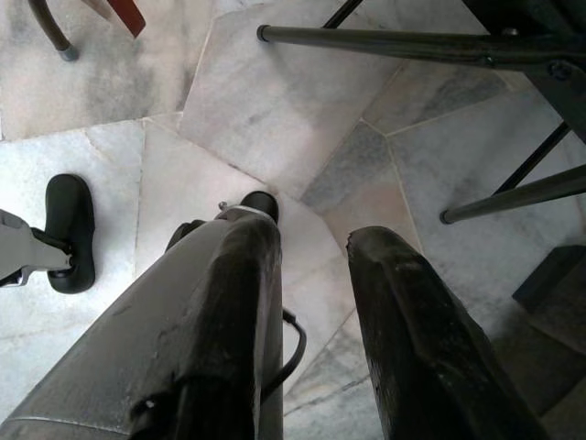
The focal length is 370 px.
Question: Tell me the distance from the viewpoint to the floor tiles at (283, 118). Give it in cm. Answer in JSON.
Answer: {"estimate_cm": 62.5}

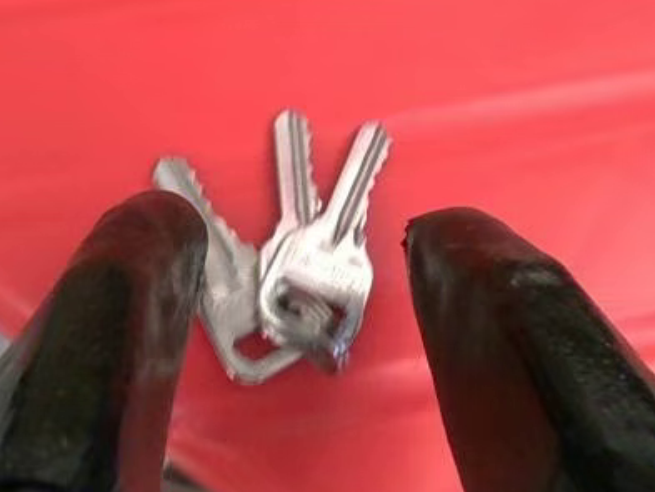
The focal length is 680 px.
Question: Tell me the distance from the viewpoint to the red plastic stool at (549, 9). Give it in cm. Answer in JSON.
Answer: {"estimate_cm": 14.1}

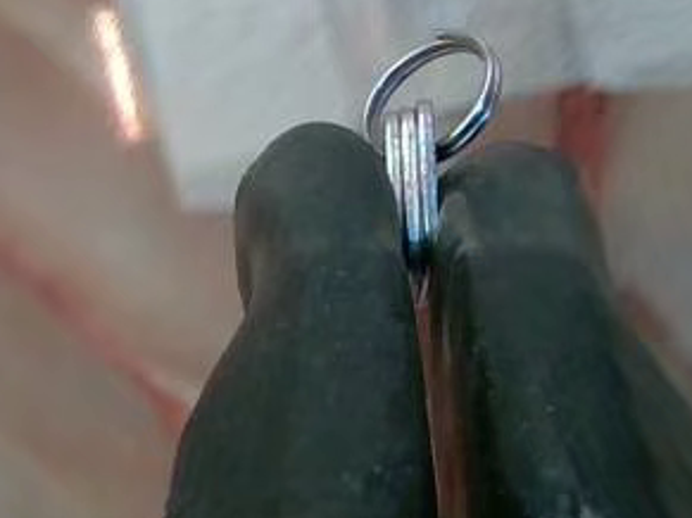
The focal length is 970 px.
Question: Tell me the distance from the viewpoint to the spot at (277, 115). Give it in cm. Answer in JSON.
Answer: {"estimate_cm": 14.4}

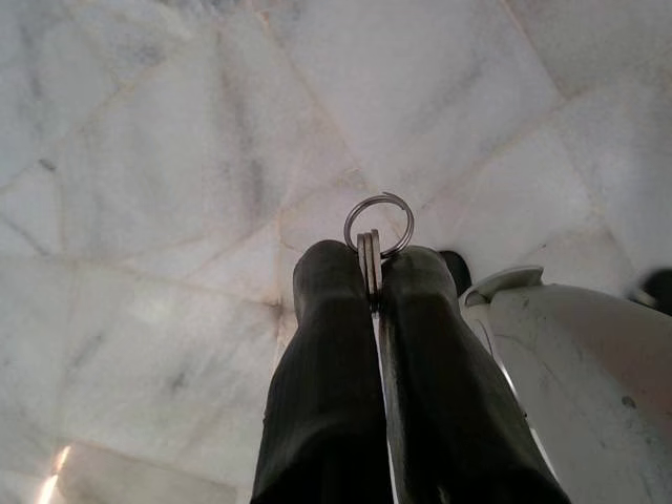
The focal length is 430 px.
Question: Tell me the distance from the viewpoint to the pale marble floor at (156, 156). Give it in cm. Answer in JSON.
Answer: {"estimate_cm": 67.9}

